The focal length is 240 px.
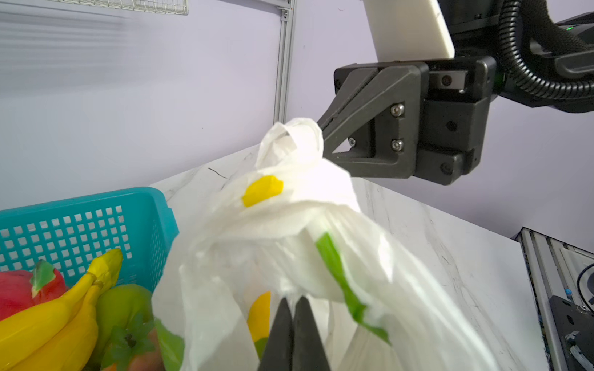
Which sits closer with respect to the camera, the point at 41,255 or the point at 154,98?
the point at 41,255

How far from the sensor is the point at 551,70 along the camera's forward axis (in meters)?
0.164

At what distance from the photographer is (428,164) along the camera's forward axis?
0.521 feet

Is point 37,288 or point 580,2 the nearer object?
point 37,288

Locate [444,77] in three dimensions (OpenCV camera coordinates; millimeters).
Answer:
(86, -60, 142)

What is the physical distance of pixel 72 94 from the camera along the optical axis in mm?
392

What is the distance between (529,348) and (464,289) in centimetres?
9.3

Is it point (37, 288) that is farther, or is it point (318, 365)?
point (37, 288)

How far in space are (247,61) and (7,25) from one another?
1.457 ft

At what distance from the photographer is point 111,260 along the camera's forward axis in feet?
0.860

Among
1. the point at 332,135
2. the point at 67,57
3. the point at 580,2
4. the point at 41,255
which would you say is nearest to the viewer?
the point at 332,135

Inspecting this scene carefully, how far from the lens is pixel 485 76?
127mm

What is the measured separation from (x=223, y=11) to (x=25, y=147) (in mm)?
443

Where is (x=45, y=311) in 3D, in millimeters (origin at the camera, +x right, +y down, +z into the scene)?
(-200, 93, 197)

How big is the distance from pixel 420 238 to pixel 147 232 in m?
0.493

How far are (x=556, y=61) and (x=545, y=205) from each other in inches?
22.14

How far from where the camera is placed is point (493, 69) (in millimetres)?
131

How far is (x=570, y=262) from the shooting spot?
0.509 m

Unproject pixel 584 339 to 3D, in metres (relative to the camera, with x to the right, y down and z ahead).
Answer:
(0.389, 0.194, 0.343)

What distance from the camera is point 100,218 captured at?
12.73 inches

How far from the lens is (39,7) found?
329 millimetres

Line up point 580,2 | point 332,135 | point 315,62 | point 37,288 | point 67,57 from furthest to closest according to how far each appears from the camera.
1. point 315,62
2. point 580,2
3. point 67,57
4. point 37,288
5. point 332,135

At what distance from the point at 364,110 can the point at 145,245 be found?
0.356 m
